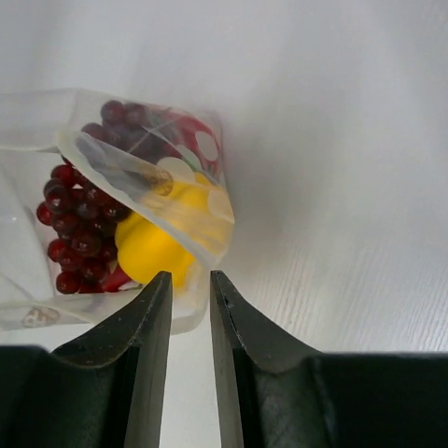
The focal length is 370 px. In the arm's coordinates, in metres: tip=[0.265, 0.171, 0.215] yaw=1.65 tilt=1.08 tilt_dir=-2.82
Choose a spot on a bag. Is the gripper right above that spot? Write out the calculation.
Bag: pixel (122, 186)
Spot straight below the gripper: (285, 281)
Error right in the image ≈ -0.068 m
Error up in the image ≈ 0.058 m
Image right, in the arm's axes = (cos(yaw), sin(yaw)) = (cos(1.65), sin(1.65)) = (-0.079, 0.997)
Image up, in the arm's axes = (-sin(yaw), cos(yaw)) = (-0.997, -0.079)
Move = error right × image right + error up × image up = -0.068 × (-0.079, 0.997) + 0.058 × (-0.997, -0.079) = (-0.052, -0.072) m
New position = tip + move = (0.265, 0.171) + (-0.052, -0.072) = (0.213, 0.099) m
Length of the move = √((-0.052)² + (-0.072)²) = 0.089 m
Lined up (within 0.02 m)? 0.089 ≥ 0.02, so no
